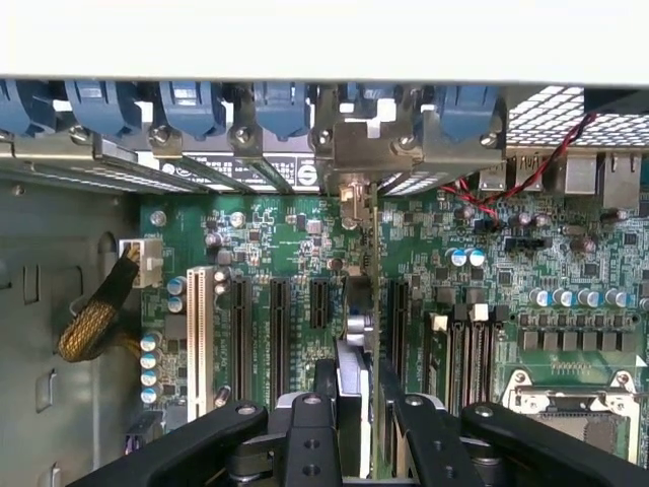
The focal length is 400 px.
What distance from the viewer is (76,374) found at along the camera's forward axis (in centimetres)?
17.0

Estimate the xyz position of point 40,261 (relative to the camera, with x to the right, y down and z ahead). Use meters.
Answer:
(-0.106, 0.005, 0.148)

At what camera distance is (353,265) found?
0.21 m

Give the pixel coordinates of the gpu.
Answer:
[374,305]

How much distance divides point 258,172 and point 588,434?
0.22 m

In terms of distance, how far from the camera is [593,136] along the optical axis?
152mm

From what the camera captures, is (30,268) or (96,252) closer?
(30,268)

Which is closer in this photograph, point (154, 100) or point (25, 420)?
point (154, 100)

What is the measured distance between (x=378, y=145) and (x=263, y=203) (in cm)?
11.8

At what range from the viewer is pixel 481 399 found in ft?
0.69

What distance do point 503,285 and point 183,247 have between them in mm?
170

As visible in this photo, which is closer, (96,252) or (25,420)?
(25,420)

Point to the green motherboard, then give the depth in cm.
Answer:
(274, 233), 21.0 cm

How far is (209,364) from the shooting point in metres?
0.21

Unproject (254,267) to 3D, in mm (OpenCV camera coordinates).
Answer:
(-37, 10, 210)

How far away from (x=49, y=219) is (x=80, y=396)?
7.8 centimetres

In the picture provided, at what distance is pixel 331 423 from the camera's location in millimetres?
95

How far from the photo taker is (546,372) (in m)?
0.21

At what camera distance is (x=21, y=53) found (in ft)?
0.18
